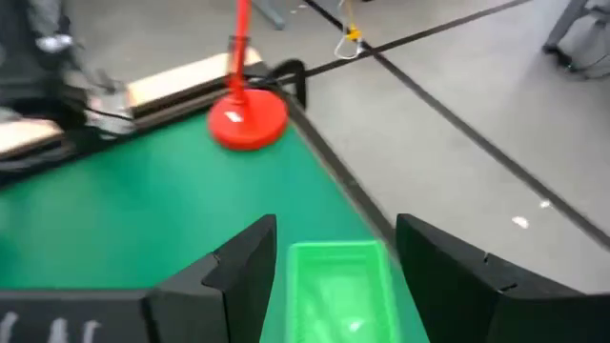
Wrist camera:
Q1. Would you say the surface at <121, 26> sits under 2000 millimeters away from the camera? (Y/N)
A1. N.

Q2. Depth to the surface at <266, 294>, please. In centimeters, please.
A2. 9.1 centimeters.

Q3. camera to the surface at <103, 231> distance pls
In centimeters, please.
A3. 47.3 centimeters.

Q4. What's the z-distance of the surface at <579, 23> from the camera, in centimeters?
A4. 204.3 centimeters.

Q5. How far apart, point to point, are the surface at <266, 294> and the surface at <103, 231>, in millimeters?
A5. 490 millimeters.

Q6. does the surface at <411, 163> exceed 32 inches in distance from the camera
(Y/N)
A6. Y.

